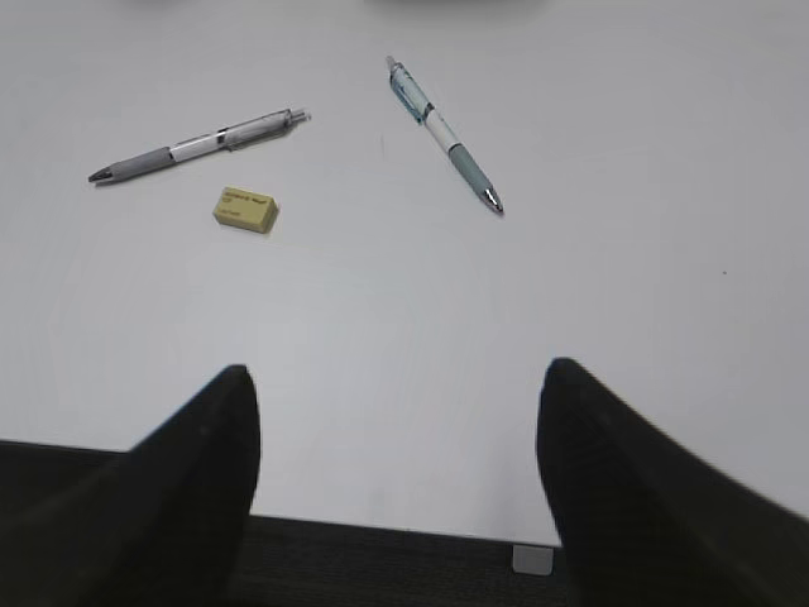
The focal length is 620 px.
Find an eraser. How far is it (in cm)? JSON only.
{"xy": [247, 209], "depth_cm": 38.3}
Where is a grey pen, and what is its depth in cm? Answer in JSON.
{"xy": [201, 143], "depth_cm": 40.8}
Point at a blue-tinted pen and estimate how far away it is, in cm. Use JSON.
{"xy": [445, 133], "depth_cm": 40.8}
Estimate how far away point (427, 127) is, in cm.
41.9
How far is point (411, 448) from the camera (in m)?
0.328
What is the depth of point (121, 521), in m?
0.071
